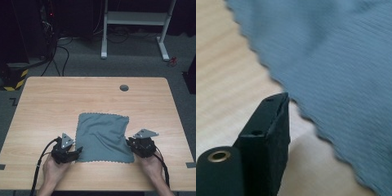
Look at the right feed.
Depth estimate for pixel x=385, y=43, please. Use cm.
13.8 cm
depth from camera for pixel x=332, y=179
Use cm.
10.4 cm
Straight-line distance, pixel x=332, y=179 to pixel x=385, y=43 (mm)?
83 mm
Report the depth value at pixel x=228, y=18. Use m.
0.162 m
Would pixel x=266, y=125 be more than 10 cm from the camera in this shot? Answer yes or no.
No
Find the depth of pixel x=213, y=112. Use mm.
128 mm
